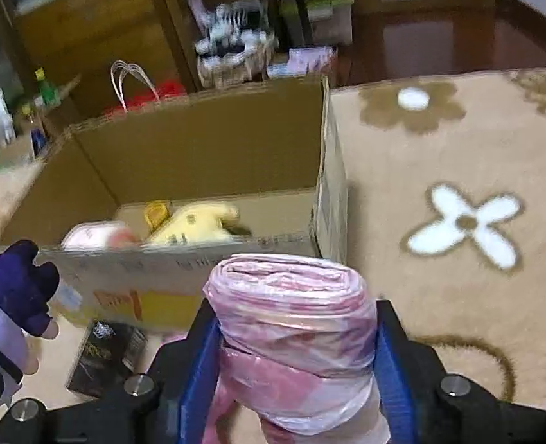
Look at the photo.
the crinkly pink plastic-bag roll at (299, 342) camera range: 0.11 m.
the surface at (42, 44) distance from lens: 1.31 m.
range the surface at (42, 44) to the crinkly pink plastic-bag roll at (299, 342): 1.71 m.
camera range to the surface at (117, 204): 0.40 m.
